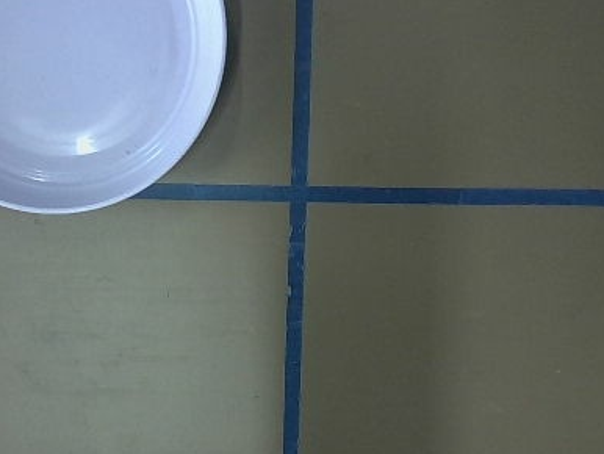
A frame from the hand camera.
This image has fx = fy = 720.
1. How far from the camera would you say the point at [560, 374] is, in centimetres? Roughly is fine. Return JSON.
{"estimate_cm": 46}
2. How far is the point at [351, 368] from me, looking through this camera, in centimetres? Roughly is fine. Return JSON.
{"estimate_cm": 45}
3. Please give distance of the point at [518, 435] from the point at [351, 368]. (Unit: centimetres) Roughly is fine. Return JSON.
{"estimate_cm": 12}
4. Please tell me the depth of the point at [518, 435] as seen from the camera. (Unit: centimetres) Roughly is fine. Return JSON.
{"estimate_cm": 47}
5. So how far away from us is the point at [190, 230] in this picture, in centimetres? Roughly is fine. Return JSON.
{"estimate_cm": 44}
